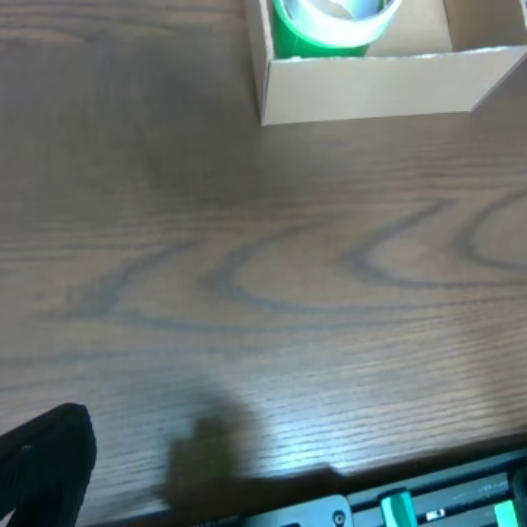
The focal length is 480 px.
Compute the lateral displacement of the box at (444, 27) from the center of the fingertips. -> Best guess: 0.124 metres to the right.
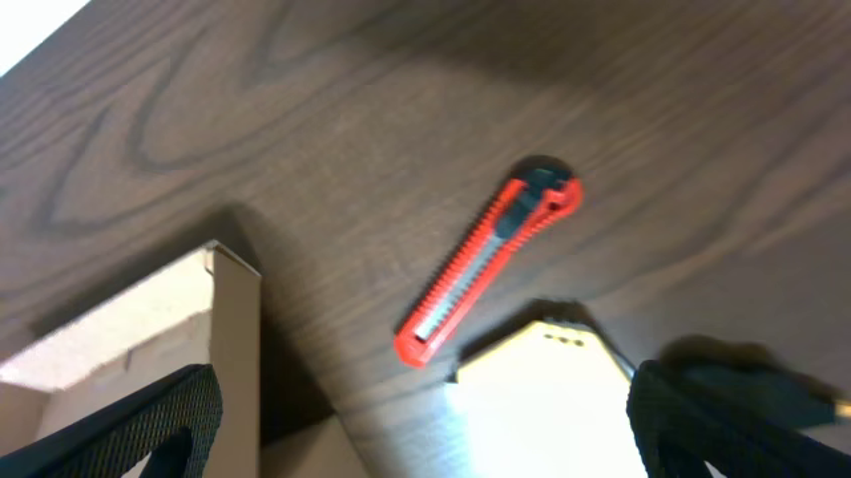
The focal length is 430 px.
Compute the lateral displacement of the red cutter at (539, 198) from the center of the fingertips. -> Best guess: 0.064 metres to the right.
